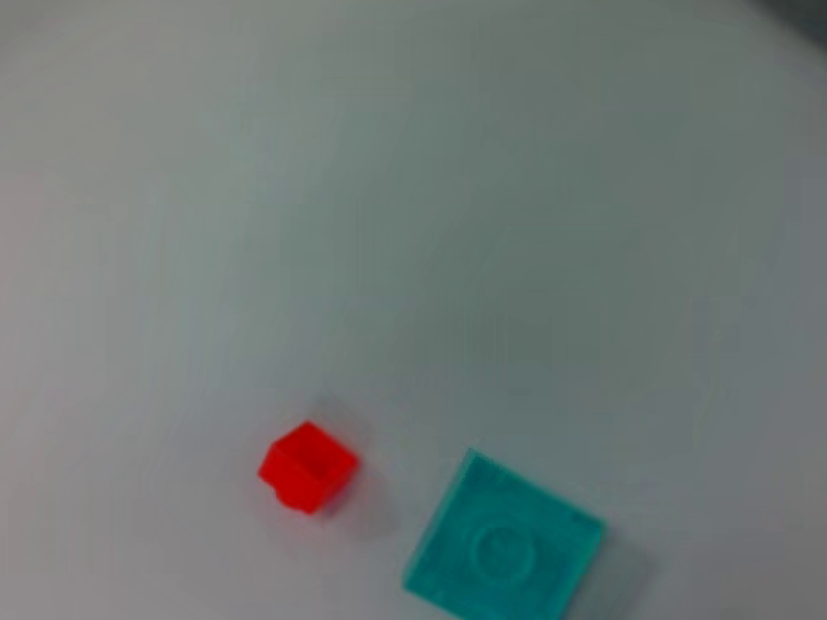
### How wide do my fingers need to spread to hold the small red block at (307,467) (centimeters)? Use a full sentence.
The breadth of the small red block at (307,467) is about 1.8 cm.

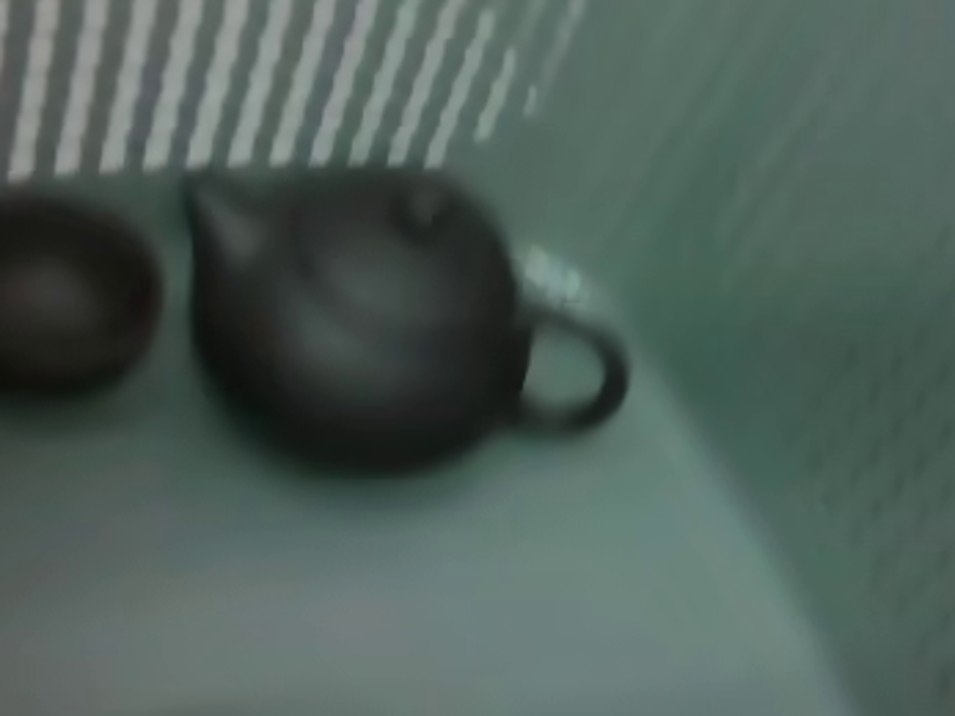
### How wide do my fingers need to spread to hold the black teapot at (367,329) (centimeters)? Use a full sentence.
The breadth of the black teapot at (367,329) is about 7.9 cm.

